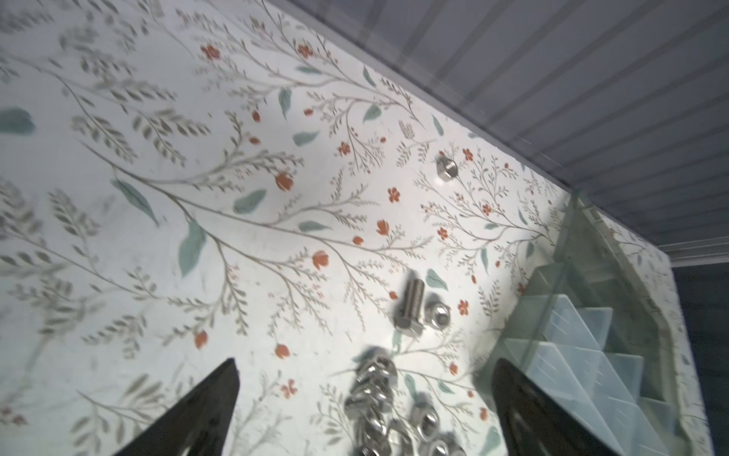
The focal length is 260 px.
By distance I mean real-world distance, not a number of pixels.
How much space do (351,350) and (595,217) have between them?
51.7 cm

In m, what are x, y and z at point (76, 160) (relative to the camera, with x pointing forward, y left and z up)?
(0.173, 0.196, 0.043)

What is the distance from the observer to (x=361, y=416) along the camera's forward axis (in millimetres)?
206

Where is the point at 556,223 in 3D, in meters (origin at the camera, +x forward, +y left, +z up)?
(0.412, -0.308, 0.008)

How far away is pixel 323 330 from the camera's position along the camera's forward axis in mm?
217

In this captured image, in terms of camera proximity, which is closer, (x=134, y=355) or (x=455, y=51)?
(x=134, y=355)

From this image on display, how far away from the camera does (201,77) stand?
223 mm

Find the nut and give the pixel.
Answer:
(436, 315)

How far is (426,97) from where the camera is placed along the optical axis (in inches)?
14.60

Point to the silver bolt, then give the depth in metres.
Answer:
(410,312), 0.241 metres

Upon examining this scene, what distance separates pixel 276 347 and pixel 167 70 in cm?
23.0

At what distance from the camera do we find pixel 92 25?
0.643 ft

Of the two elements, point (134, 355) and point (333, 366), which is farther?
point (333, 366)

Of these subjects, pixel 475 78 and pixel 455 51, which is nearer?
pixel 455 51

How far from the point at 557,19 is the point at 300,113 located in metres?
0.290

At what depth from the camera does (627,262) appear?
1.576 ft

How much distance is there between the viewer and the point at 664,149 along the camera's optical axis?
0.380 metres

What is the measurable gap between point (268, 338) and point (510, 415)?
17.0 cm

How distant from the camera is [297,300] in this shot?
21.4cm
